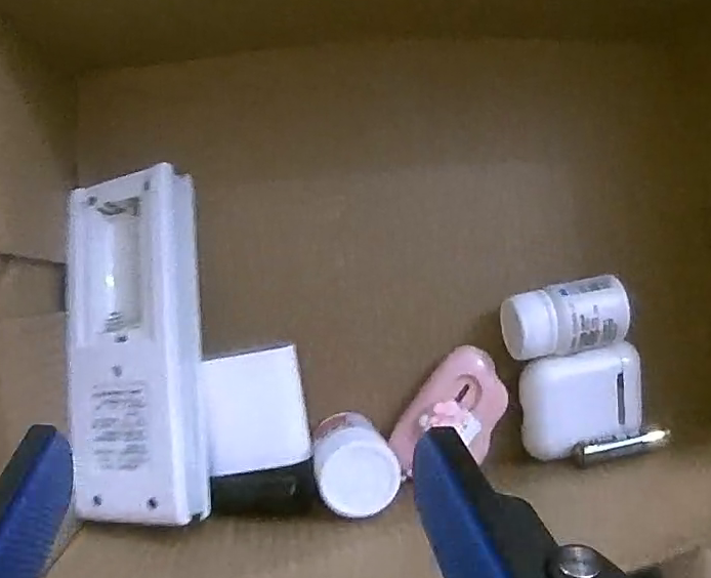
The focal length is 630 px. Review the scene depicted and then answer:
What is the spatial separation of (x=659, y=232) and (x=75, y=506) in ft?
0.84

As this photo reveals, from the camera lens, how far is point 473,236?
245mm

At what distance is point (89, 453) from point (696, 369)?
250 millimetres

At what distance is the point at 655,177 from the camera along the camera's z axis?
0.26 meters

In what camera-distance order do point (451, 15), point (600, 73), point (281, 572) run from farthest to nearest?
point (600, 73), point (451, 15), point (281, 572)

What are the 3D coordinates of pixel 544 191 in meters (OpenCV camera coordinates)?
(0.079, -0.039, 0.250)

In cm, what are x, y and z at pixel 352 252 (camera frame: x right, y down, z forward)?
(-0.1, -1.4, 24.0)

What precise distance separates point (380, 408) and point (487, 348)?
4.8cm

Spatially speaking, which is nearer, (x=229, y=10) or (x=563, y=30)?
(x=229, y=10)

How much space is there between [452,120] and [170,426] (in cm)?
15.8

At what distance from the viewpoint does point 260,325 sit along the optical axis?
0.23 m

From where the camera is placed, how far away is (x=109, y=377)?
0.644 feet

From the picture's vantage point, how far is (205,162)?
234 mm

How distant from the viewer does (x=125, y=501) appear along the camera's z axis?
0.19m

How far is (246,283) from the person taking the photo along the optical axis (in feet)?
0.77

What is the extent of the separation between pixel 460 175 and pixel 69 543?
0.647 ft

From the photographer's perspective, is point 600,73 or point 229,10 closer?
point 229,10

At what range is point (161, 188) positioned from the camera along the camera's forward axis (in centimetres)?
20.4

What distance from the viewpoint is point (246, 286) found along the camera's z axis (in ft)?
0.77

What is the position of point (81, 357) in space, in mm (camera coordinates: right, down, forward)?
(-93, 24, 200)

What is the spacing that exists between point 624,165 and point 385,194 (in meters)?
0.11

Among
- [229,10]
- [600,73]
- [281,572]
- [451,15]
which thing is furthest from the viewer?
[600,73]

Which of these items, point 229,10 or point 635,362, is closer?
point 229,10
